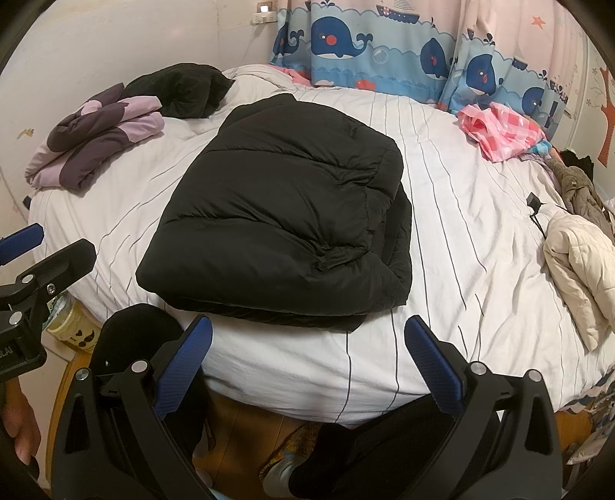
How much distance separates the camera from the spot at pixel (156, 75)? Maybe 466 millimetres.
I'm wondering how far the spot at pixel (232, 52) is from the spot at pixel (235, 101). I get 590 millimetres.
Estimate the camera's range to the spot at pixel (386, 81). That's 835 millimetres.
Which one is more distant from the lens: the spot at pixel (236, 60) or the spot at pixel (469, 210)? The spot at pixel (236, 60) is deeper.
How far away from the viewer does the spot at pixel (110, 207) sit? 352 millimetres.
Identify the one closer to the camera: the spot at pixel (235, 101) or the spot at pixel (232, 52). The spot at pixel (235, 101), I think.
